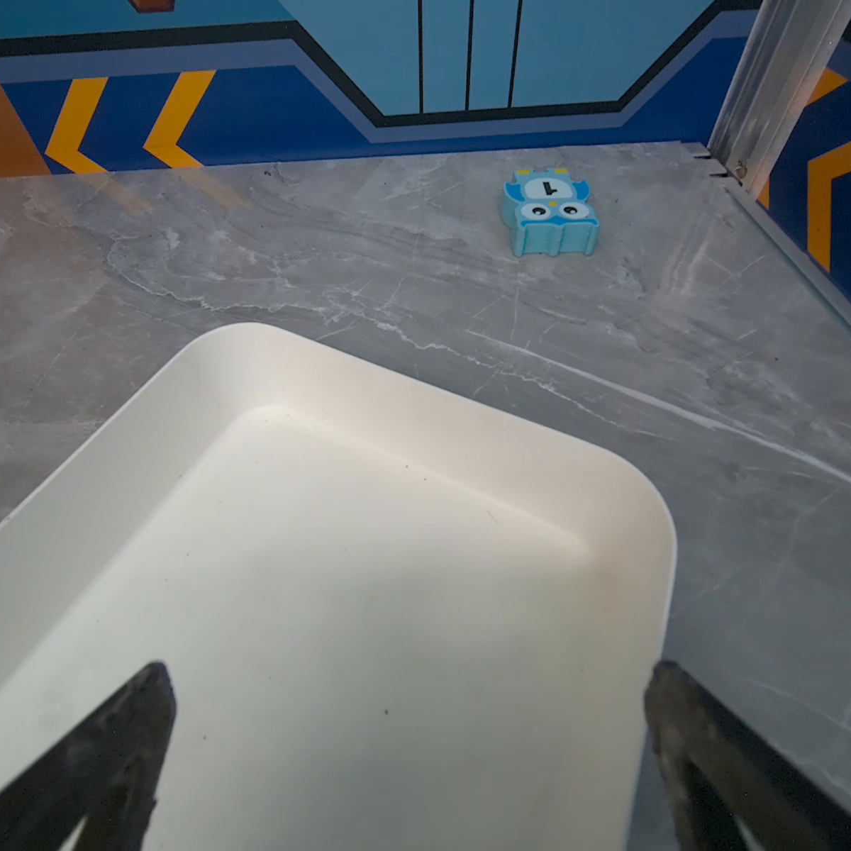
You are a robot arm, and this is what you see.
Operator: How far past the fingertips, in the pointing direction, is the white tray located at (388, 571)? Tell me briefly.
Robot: About 7.2 cm along the axis.
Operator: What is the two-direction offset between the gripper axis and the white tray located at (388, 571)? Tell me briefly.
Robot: Move the gripper 0.9 cm left and 3.9 cm down.
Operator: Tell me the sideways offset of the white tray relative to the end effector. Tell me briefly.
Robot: Should be 0.9 cm left.
